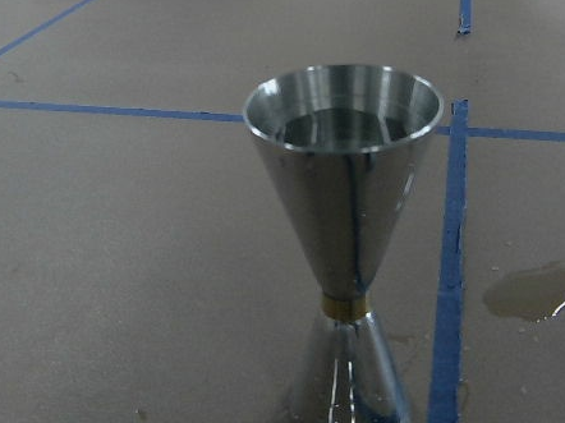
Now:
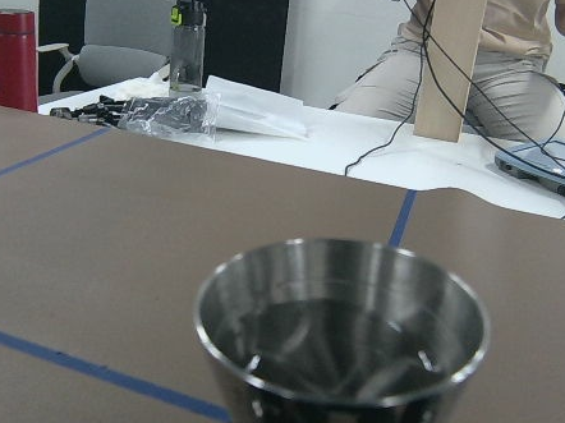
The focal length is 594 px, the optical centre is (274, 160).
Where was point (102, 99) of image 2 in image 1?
out of view
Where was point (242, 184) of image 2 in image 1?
out of view
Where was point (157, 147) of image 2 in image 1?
out of view
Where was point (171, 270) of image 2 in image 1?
[268, 48]
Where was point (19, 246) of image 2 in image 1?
[121, 55]
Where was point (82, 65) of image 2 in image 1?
out of view
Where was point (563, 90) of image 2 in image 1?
out of view
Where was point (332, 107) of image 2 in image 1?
out of view
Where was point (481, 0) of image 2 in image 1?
out of view
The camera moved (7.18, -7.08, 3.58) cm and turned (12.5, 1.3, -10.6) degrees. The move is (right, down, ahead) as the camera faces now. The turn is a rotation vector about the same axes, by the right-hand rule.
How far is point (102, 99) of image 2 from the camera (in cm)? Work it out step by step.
Match in image 1: out of view, so can't triangulate
Depth by eye ≈ 111.2 cm
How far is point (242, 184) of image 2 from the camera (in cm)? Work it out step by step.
Match in image 1: out of view, so can't triangulate
Depth by eye ≈ 64.1 cm
